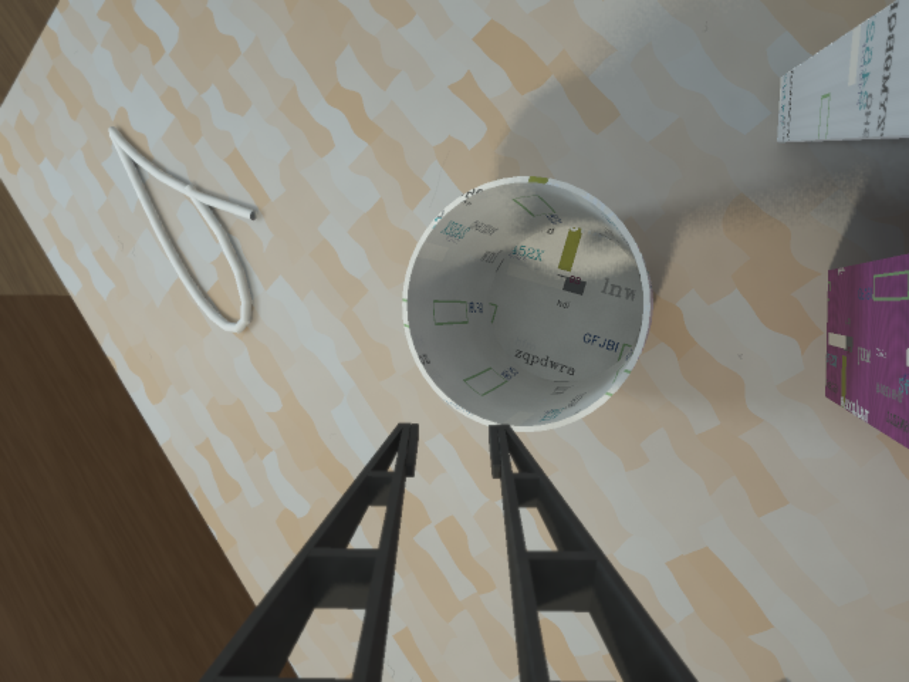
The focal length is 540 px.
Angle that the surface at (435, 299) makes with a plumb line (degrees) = 1
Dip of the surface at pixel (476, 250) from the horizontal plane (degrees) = 87
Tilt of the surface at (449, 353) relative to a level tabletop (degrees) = 89
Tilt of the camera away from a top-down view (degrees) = 23
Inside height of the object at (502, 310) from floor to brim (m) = 0.076
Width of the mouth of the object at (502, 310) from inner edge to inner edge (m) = 0.075
